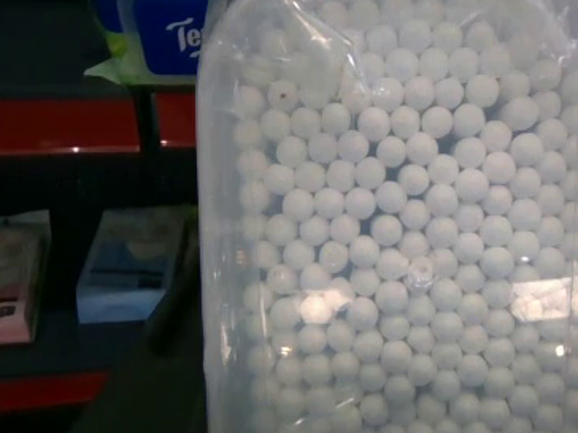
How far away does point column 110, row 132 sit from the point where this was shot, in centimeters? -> About 41.6 cm.
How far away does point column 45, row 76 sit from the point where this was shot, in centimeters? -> About 41.6 cm.
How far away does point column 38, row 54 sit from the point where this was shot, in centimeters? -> About 43.9 cm.
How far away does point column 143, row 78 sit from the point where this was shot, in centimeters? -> About 39.5 cm.
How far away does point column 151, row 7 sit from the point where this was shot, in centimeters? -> About 35.7 cm.
